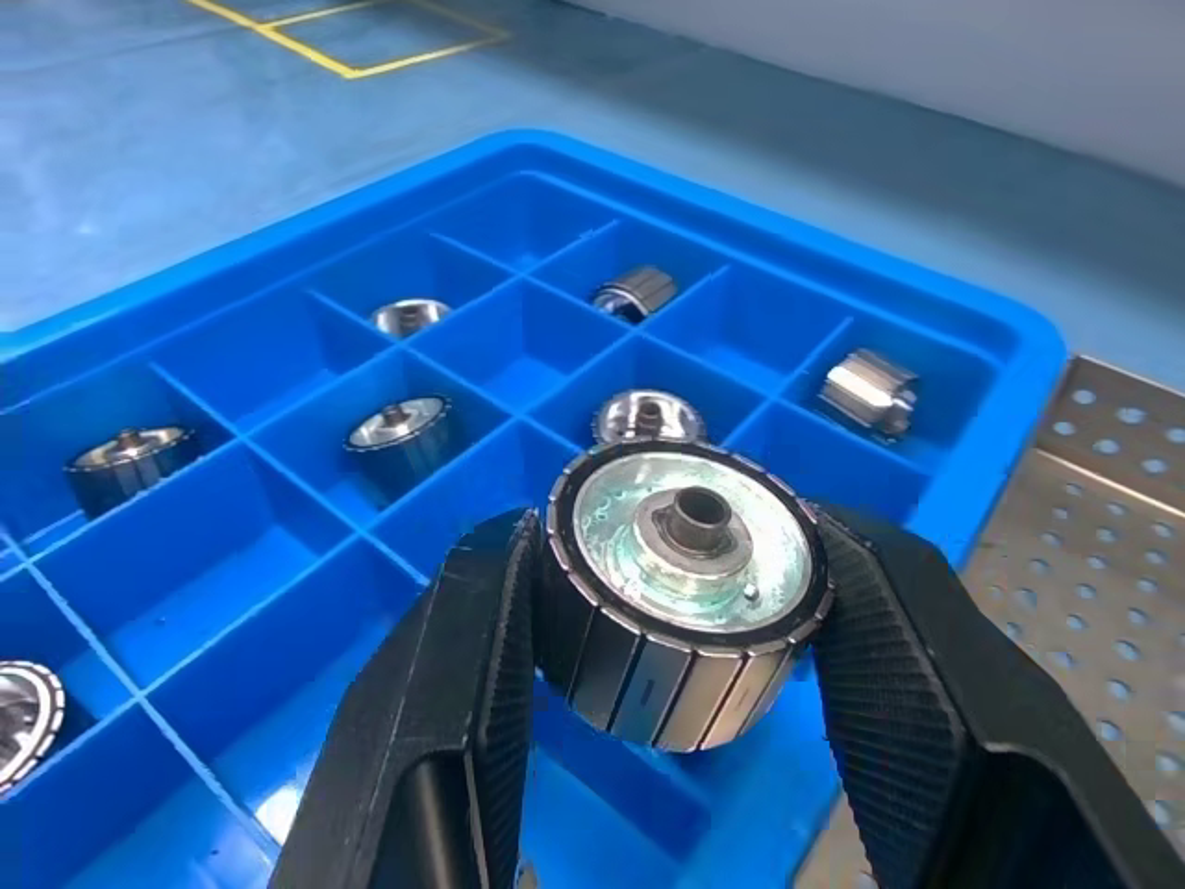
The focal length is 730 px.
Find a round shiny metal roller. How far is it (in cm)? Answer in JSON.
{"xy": [686, 593], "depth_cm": 8.2}
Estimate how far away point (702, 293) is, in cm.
25.7
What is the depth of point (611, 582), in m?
0.08
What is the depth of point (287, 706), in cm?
18.2
